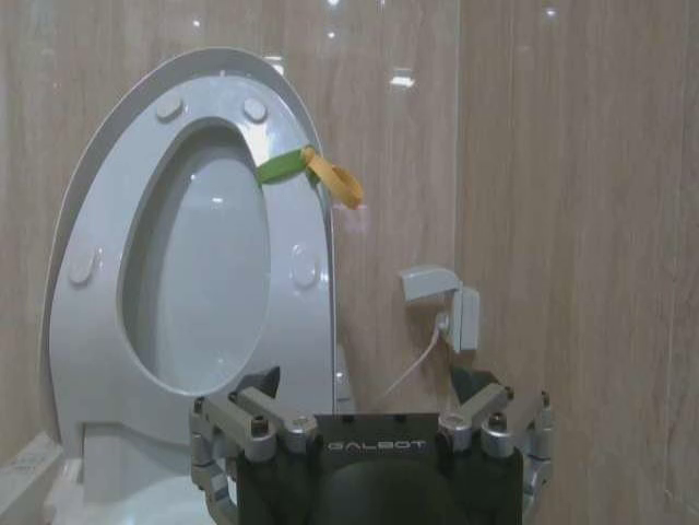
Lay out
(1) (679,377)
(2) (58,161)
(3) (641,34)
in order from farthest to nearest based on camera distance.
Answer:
1. (2) (58,161)
2. (3) (641,34)
3. (1) (679,377)

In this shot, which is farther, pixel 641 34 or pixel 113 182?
pixel 113 182

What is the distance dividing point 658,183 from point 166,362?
2.095 ft

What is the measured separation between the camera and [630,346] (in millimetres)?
411

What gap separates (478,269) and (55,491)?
0.755 metres

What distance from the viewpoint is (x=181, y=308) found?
21.11 inches

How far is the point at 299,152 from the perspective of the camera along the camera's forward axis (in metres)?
0.517

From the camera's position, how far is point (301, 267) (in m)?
0.477

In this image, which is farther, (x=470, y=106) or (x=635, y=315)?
(x=470, y=106)

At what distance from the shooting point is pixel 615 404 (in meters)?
0.433

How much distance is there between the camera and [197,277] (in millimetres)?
545

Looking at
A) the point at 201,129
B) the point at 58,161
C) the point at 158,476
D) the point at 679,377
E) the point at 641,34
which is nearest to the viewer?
the point at 679,377

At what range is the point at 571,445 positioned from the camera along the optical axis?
0.506 meters

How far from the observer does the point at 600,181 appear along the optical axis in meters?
0.461

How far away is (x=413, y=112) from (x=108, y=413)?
76.4cm

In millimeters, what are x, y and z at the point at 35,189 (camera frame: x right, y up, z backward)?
(-719, 133, -797)

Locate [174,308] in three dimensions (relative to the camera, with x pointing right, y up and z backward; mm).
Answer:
(-269, -46, -533)

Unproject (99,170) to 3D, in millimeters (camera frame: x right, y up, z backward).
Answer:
(-368, 107, -511)

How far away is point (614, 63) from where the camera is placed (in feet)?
1.449

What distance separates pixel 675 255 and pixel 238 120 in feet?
1.846

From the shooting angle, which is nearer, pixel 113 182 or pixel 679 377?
pixel 679 377

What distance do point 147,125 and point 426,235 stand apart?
60.5 centimetres

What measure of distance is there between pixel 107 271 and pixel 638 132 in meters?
0.671
